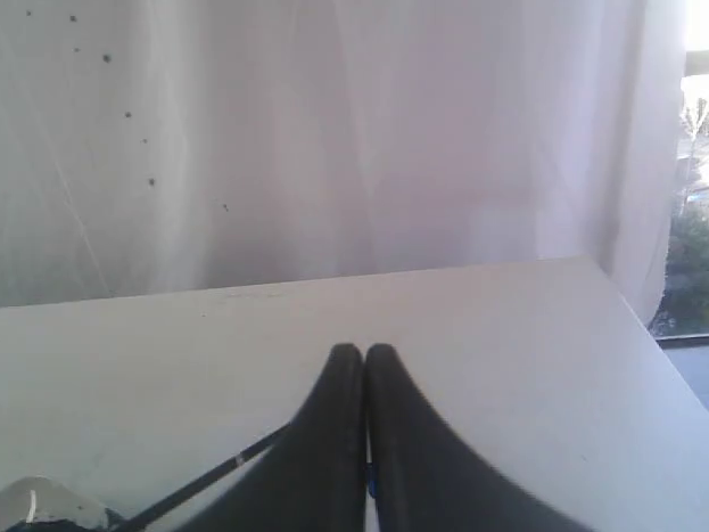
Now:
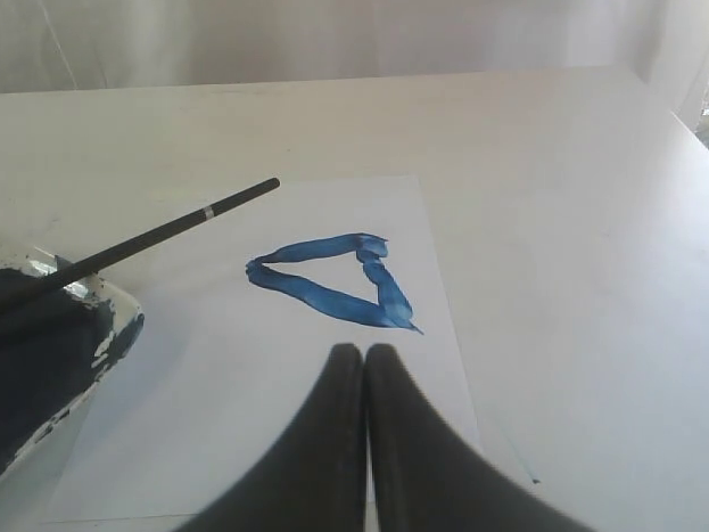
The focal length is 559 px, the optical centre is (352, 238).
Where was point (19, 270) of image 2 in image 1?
[73, 521]
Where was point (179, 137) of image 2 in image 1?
[203, 352]
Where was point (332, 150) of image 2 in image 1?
hidden
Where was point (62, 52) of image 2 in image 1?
[94, 258]
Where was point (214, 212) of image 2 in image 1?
[243, 459]
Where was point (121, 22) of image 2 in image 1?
[148, 232]
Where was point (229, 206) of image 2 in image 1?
[255, 451]
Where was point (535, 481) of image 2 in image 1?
out of view
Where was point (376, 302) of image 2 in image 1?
out of view
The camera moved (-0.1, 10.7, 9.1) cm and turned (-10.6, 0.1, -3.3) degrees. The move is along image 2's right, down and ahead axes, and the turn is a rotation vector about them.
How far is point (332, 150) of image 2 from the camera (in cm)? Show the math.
Match in image 1: hidden, so can't triangulate
Estimated depth ≈ 54.9 cm
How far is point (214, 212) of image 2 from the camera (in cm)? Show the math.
Match in image 1: (243, 459)
Lens distortion: small
Corrected for the turn = (243, 459) rotated by (10.6, -0.1, 3.3) degrees = (239, 340)
Parallax in y = 340 − 212 = 128 px
Pixels from centre = 340 − 238 = 102 px
Depth = (focal length × move down − pixels from centre × move ahead) ÷ parallax = (559 × 10.7 − 102 × 9.1) ÷ 128 = (5981.3 − 928.2) ÷ 128 = 5053.1 ÷ 128 = 39.5 cm
